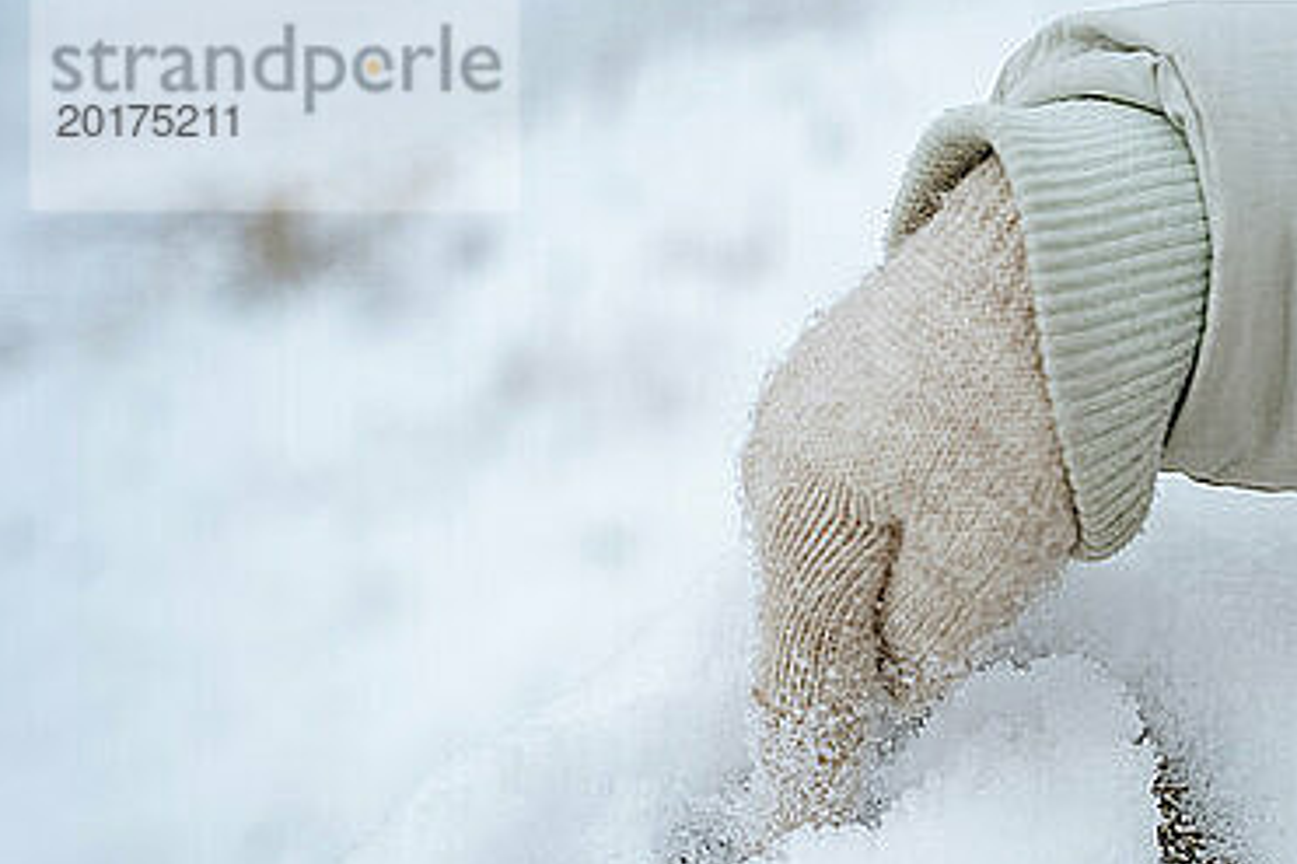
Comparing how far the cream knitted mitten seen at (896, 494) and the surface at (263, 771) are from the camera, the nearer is the cream knitted mitten seen at (896, 494).
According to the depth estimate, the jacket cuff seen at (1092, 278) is 66.9 centimetres from the camera.
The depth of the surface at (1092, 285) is 66.9 centimetres.
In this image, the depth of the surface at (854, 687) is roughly 71.2 centimetres.
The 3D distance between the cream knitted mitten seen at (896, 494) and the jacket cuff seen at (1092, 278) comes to 6.5 centimetres.
